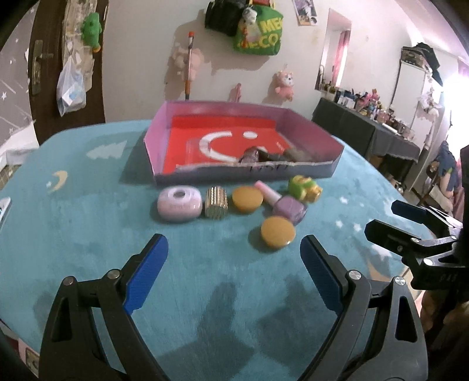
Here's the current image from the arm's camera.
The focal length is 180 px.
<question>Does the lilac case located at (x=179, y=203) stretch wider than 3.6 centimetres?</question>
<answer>Yes.</answer>
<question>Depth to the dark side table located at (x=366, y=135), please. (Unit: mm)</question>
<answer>945 millimetres.</answer>
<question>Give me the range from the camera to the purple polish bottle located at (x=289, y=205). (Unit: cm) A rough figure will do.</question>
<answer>21 centimetres.</answer>
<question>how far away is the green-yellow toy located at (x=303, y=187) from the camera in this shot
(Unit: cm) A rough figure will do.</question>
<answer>22 centimetres.</answer>
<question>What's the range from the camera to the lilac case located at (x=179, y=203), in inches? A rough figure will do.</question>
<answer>7 inches.</answer>
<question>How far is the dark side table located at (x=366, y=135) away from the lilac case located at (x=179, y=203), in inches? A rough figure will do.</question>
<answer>50 inches.</answer>
